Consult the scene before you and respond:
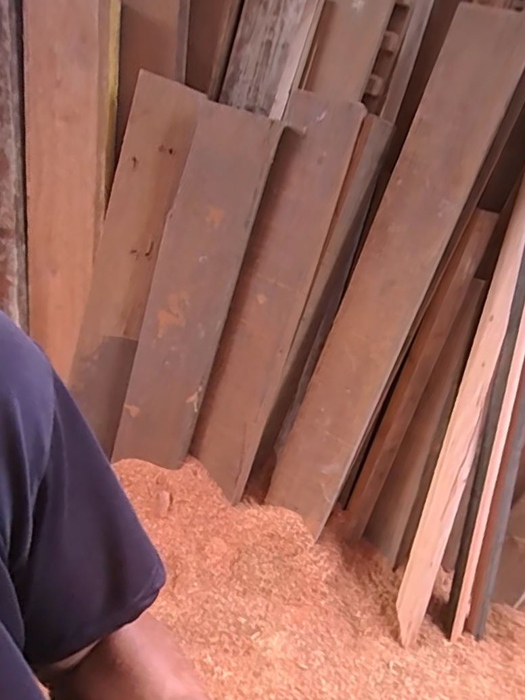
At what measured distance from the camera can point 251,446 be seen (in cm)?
85.4

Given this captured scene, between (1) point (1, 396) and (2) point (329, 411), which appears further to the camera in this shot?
(2) point (329, 411)

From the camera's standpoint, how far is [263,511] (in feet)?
2.882

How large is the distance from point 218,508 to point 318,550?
0.610 ft

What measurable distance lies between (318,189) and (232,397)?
0.366m

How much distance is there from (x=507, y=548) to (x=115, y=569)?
0.797m

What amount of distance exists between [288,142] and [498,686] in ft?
2.905

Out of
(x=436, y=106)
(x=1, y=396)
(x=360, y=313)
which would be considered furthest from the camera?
(x=360, y=313)

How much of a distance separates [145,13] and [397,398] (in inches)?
28.90

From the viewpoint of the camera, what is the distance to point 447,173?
0.689 m

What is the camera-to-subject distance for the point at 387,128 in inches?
27.74

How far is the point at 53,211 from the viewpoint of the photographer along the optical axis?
2.704 feet

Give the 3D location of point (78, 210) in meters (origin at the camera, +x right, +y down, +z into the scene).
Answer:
(-0.305, -0.230, 0.821)

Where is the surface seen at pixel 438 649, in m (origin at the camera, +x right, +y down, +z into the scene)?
(0.292, 0.496, 0.822)

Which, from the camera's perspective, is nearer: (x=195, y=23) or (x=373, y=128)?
(x=373, y=128)

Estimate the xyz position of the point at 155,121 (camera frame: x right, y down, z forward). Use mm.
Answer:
(-165, -352, 765)

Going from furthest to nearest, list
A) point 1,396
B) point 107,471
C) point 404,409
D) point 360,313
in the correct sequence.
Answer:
point 404,409 > point 360,313 > point 107,471 > point 1,396

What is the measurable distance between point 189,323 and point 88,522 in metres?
0.544

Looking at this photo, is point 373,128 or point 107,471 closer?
point 107,471

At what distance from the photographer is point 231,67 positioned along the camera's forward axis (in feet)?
2.818

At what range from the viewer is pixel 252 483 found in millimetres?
913

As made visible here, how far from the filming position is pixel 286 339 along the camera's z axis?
777 millimetres

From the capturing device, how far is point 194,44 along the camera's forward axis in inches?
33.25
